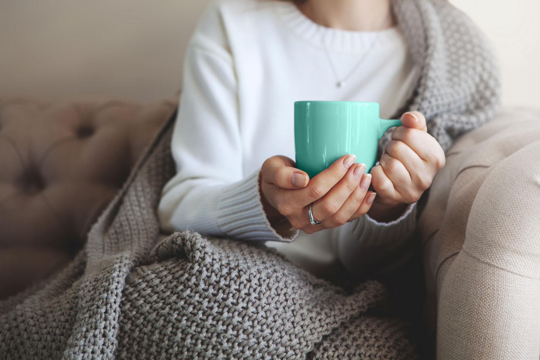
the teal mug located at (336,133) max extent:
11.7 cm
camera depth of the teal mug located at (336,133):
49.1 cm
